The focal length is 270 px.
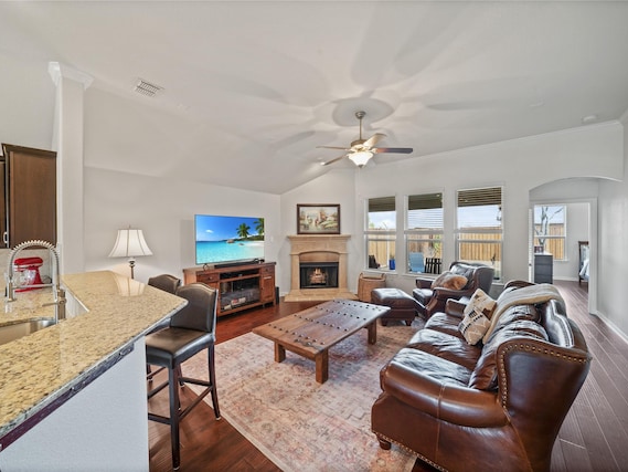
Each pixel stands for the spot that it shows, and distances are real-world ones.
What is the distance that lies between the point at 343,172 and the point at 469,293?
355 centimetres

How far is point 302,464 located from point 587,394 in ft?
8.44

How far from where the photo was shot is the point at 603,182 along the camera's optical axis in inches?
169

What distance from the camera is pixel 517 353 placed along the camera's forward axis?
133cm

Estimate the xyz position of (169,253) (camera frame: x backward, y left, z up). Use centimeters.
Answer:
(-415, 230, -28)

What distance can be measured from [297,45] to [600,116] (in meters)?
4.02

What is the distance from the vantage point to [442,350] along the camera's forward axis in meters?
2.22

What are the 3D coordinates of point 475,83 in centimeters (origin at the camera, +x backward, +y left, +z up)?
(-263, -156, 148)

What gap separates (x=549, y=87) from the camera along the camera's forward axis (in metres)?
2.78

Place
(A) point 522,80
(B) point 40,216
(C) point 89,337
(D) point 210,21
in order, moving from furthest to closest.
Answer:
(A) point 522,80 > (B) point 40,216 > (D) point 210,21 > (C) point 89,337

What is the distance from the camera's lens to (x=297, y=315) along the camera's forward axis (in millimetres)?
3277

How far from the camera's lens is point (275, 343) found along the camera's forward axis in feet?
9.41

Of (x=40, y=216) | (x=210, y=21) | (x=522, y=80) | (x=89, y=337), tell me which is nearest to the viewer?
(x=89, y=337)

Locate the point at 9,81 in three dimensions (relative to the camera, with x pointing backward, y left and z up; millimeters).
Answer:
(-2228, 2648, 1341)

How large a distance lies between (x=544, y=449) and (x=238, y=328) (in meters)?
3.45

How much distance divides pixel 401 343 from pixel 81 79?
438 centimetres

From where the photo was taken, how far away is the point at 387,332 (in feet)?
12.3

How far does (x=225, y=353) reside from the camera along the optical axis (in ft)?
10.1

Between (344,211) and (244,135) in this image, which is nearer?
(244,135)

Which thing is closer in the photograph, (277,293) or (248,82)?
(248,82)

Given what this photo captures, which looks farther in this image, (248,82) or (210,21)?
(248,82)

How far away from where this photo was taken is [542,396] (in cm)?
130

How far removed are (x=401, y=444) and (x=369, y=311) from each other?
182cm
